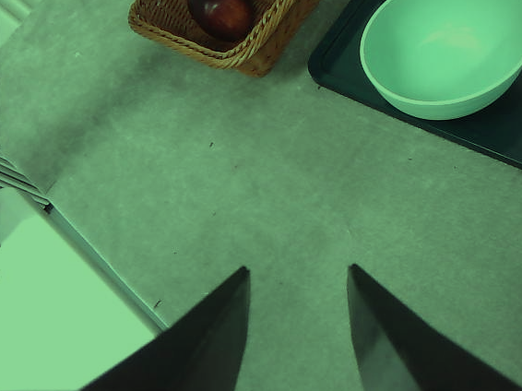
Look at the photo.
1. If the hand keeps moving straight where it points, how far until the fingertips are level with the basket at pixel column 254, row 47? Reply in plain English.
The fingertips would come level with the basket at pixel column 254, row 47 after a forward move of 27.7 centimeters.
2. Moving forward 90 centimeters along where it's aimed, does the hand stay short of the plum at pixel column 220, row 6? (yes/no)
No
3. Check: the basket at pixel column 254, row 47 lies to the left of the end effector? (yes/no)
Yes
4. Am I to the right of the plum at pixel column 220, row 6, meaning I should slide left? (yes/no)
Yes
